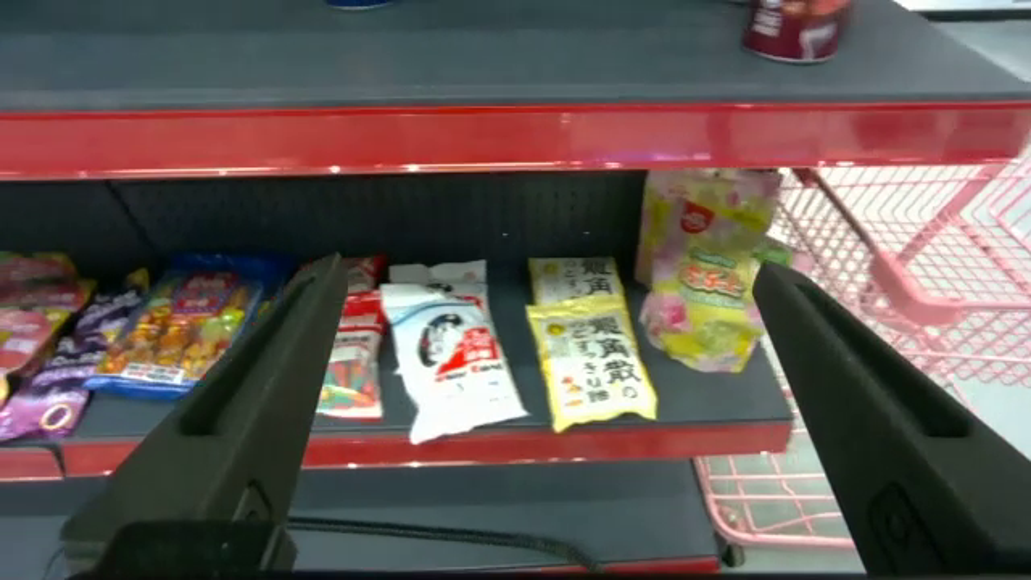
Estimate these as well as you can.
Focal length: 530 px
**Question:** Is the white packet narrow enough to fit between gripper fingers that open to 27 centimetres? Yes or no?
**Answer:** yes

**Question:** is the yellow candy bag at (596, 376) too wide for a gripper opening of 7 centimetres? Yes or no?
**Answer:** yes

